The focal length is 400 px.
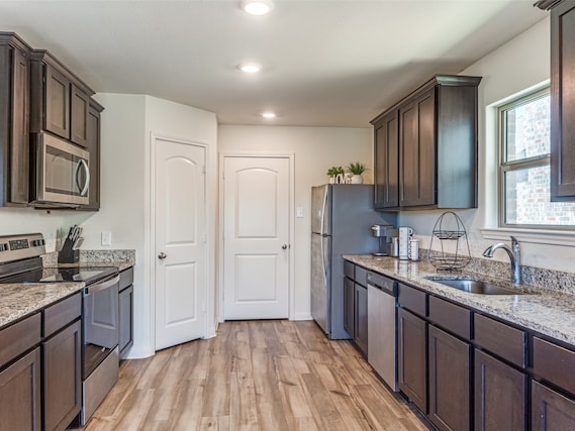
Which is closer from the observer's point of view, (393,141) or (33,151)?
(33,151)

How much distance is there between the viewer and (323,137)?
4.94 meters

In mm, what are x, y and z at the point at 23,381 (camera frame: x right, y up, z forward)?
(-1141, -717, 1726)

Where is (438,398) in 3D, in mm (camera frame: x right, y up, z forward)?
(820, -996, 2177)

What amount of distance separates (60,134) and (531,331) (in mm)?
2795

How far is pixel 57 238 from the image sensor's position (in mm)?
3363

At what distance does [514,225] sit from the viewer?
2.56 metres

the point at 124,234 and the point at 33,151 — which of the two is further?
the point at 124,234

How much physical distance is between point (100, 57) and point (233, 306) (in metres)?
3.09

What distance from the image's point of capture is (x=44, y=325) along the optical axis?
1.91m

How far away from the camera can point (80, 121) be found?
9.75 feet

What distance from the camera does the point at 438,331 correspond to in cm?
217

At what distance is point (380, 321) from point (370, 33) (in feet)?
6.53

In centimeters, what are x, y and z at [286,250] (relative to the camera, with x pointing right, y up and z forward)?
(-1, -43, 489)

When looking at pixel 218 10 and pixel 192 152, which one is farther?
pixel 192 152

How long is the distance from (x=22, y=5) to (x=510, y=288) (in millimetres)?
3045

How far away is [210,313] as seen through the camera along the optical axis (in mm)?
4222

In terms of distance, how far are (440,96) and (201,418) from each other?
8.76 ft

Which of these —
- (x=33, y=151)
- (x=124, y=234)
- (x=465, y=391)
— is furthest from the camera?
(x=124, y=234)

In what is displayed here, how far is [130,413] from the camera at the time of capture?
2.57 m

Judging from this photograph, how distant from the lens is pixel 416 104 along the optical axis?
3113mm

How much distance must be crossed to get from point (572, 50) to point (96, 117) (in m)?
3.35

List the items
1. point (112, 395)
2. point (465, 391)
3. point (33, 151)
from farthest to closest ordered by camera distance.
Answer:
1. point (112, 395)
2. point (33, 151)
3. point (465, 391)
